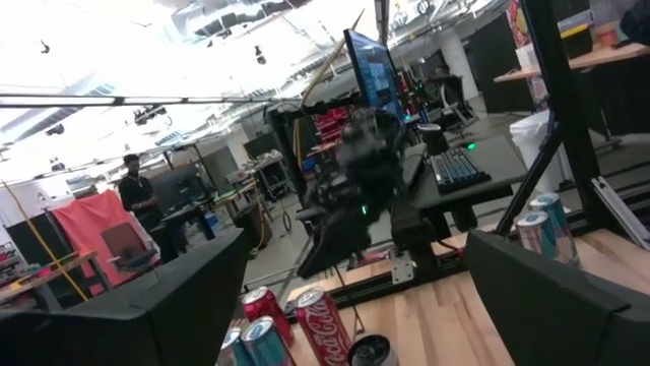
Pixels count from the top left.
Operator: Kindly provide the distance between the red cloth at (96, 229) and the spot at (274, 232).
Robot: ~238.9 centimetres
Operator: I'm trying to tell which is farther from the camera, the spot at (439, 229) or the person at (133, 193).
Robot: The person at (133, 193)
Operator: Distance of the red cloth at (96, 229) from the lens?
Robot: ~437.8 centimetres
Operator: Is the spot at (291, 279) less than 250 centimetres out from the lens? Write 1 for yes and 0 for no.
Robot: 0
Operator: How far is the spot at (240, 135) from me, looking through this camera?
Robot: ~522.7 centimetres
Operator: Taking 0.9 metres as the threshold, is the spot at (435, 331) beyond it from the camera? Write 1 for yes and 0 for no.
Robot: 0
